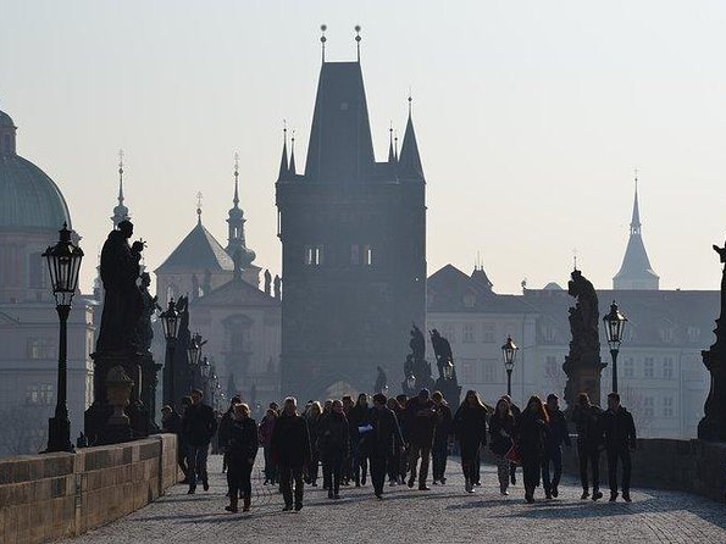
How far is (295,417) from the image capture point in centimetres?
3453

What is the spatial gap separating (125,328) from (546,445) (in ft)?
24.3

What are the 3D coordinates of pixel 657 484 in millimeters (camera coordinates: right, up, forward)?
(4625, -3349, 41056)

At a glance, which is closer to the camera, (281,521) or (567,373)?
(281,521)

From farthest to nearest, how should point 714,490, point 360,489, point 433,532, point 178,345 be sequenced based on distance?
point 178,345
point 360,489
point 714,490
point 433,532

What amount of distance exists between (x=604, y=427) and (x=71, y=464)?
34.1 ft

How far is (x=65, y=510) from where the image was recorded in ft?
92.0

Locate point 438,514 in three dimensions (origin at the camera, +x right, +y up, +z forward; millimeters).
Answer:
(963, -3082, 33217)

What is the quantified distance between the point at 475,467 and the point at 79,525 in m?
12.5

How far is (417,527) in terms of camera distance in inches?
1193

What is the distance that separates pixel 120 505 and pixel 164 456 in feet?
22.4

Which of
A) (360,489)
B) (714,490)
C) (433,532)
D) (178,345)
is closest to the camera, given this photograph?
(433,532)

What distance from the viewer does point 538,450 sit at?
1465 inches

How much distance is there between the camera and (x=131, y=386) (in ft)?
133

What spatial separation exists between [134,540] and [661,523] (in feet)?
22.0

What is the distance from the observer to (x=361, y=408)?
41.5 metres

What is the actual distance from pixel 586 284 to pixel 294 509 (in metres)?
20.3

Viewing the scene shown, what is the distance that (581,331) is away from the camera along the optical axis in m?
53.8

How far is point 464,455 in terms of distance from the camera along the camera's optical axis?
38.9 meters

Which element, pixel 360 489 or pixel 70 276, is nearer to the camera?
pixel 70 276

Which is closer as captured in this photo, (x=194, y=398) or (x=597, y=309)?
(x=194, y=398)

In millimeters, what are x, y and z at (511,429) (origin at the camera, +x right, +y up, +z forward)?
(2199, -2334, 38559)

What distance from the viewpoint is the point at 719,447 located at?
34.2 metres
